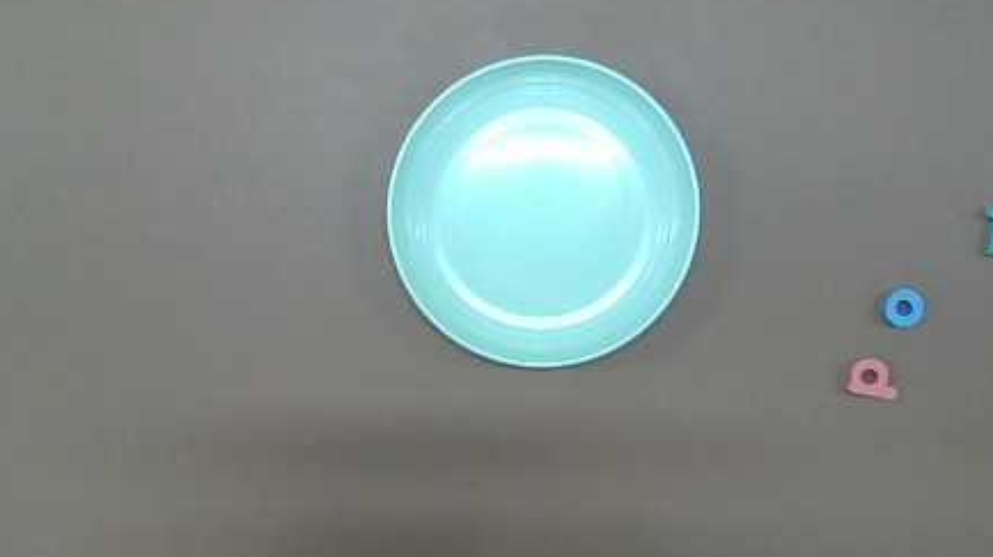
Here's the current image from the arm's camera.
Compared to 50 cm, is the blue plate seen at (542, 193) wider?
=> Nope
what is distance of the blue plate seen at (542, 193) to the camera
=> The depth of the blue plate seen at (542, 193) is 57.9 cm.
